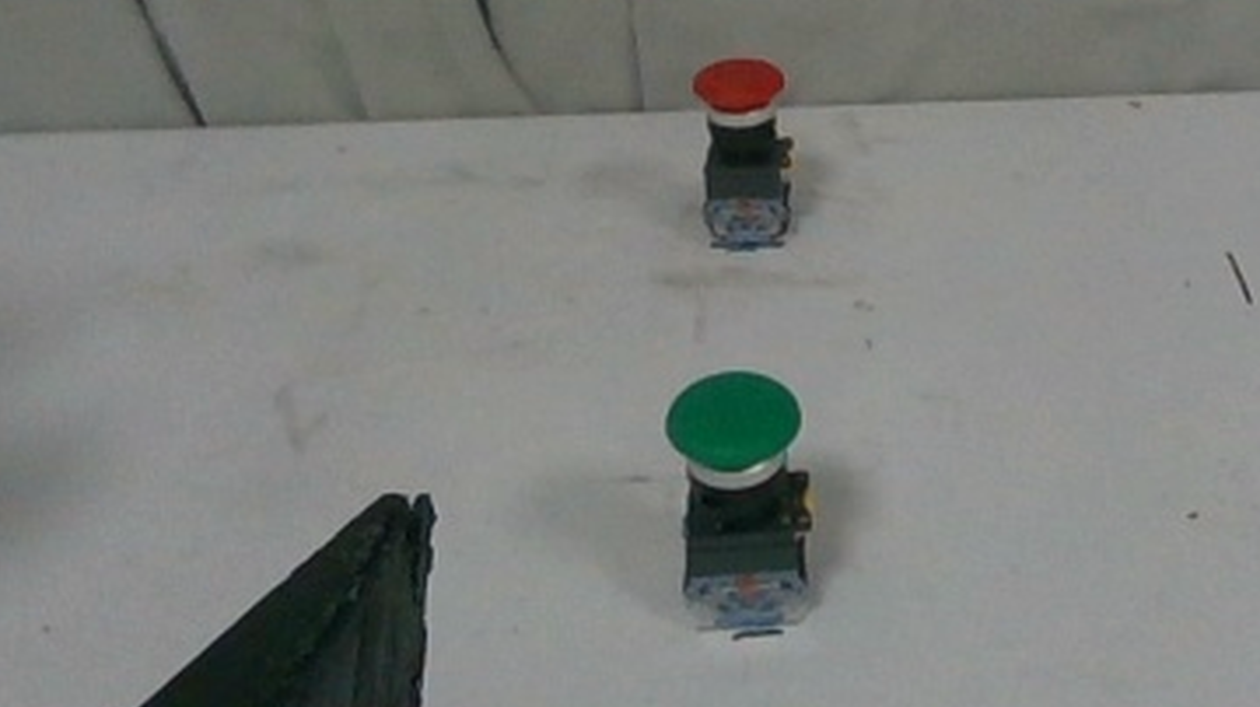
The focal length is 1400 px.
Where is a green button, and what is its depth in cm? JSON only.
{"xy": [736, 418], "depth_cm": 39.3}
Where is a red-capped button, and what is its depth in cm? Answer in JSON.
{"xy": [736, 85], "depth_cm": 57.5}
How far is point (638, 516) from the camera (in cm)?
46.6
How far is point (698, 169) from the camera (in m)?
0.661
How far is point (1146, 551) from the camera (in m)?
0.445
